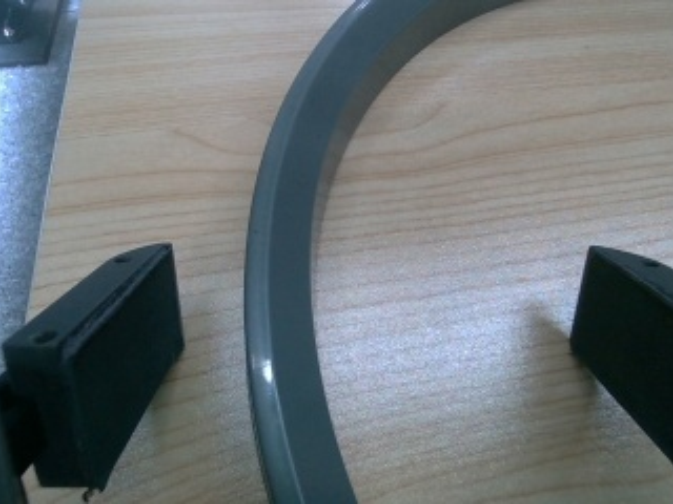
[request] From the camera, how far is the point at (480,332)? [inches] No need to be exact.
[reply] 4 in
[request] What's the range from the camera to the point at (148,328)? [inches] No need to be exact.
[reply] 3 in
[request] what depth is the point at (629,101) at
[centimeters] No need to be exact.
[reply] 13 cm
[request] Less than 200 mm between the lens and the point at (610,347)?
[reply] yep
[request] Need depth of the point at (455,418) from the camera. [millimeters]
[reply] 94 mm
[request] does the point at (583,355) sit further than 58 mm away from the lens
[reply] yep
